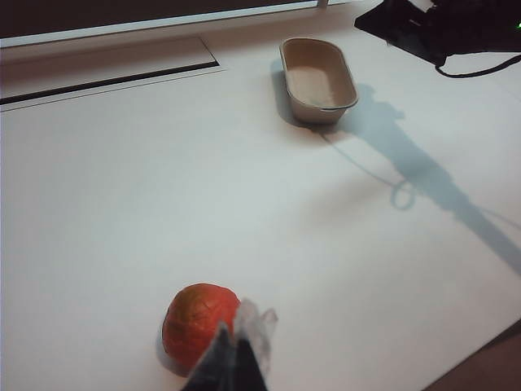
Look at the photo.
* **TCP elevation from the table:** 288 millimetres
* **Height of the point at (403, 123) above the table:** 0 millimetres
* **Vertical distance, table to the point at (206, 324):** 71 millimetres
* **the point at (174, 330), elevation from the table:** 55 millimetres
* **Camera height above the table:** 387 millimetres
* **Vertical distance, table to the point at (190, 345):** 55 millimetres
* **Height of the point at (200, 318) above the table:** 72 millimetres
